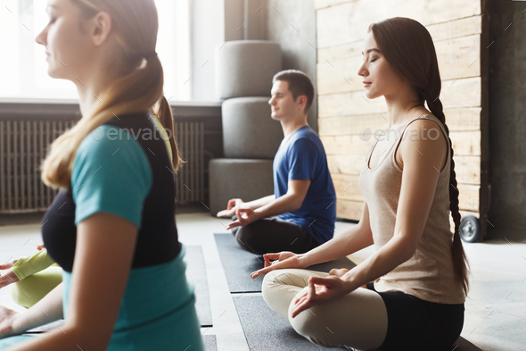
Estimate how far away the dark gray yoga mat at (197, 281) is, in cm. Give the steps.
Opposite edges: (192, 245), (203, 326)
True size ≈ 38.2 cm
Apparent size = √((203 - 192)² + (326 - 245)²) = 82 px
Focal length ≈ 470 px
Depth = focal length · true size / apparent size = 470 · 38.2 / 82 = 219.0 cm
